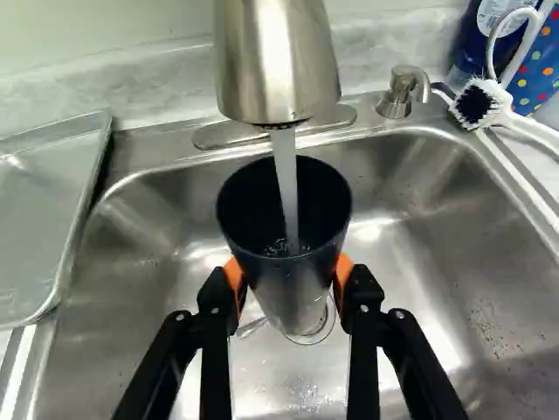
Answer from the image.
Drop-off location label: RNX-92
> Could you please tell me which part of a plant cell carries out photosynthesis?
The chloroplast
> depth from camera for the faucet at (275, 61)
Roughly is fine.
Around 73mm.
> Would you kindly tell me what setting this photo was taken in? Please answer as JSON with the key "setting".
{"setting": "kitchen sink"}
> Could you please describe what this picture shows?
A gripper holds a dark cup under a running faucet over a stainless steel sink, with a metal tray at the left and a scrub brush at the upper right.
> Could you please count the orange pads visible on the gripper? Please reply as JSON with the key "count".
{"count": 2}
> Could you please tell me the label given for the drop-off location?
RNX-92
